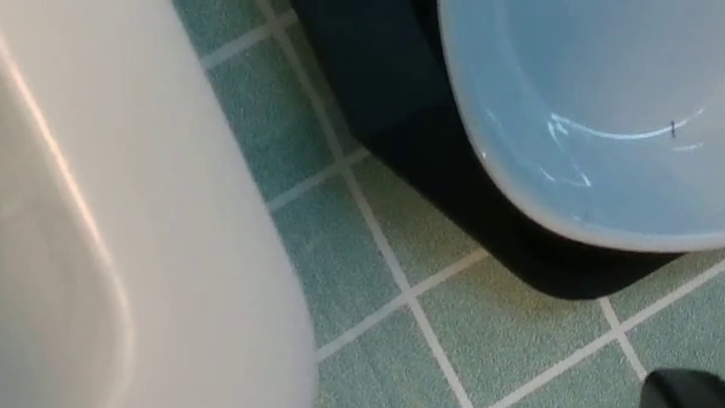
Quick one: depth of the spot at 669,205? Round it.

Estimated at 11 in.

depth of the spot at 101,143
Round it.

I'd estimate 4 in.

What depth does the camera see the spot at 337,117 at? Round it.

The depth is 10 in.

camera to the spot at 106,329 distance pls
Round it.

Approximately 4 in.

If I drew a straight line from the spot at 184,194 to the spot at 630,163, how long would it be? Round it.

Around 8 in.

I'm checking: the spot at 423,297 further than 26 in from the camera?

No

